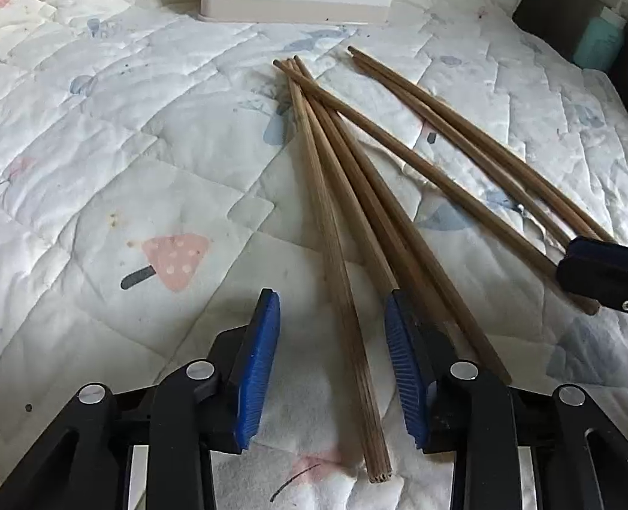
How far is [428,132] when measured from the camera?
21.0cm

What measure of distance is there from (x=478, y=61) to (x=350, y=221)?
0.881ft

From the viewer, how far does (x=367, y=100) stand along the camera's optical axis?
0.220 m

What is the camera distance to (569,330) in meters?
0.142

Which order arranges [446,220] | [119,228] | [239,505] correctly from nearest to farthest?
[239,505], [119,228], [446,220]

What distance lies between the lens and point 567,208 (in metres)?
0.182

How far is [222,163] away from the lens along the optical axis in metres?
0.170

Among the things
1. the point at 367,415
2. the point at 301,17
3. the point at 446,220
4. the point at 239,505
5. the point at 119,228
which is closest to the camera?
the point at 239,505

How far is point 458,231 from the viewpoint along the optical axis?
166 mm

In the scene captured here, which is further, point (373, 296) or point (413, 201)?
point (413, 201)

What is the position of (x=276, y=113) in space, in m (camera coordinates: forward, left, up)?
(0.198, 0.022, 0.079)

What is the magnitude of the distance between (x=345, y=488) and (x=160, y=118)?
0.637 ft

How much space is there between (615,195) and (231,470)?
0.298 m

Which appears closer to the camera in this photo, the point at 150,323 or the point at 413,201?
the point at 150,323

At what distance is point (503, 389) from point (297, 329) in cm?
7.6

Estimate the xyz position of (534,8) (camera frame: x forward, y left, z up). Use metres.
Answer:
(0.452, -0.388, 0.421)

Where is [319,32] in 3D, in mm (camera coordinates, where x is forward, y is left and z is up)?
(280, -3, 193)

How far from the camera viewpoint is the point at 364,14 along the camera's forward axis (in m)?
0.300

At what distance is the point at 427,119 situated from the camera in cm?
21.8

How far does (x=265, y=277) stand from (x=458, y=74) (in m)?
0.253

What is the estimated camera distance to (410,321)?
99mm

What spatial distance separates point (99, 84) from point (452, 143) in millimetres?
233

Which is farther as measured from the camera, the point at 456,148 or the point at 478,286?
the point at 456,148
